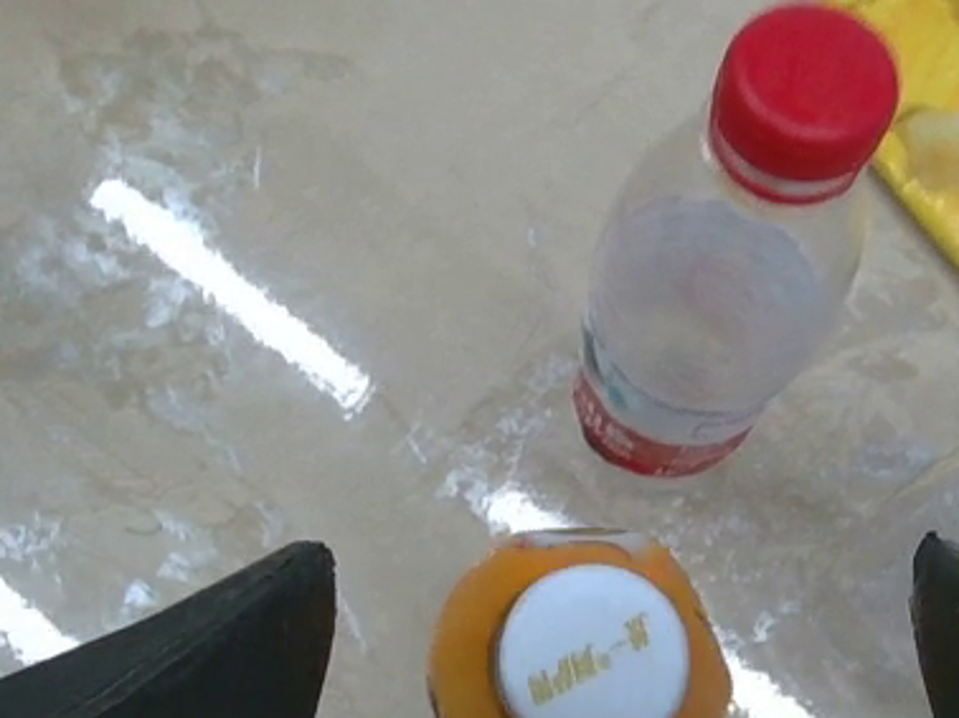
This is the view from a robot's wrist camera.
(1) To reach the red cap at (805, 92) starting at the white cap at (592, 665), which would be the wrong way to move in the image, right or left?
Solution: Left
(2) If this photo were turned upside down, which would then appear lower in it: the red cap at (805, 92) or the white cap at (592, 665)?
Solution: The red cap
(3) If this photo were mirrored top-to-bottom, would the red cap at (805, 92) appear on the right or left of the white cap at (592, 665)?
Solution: Right
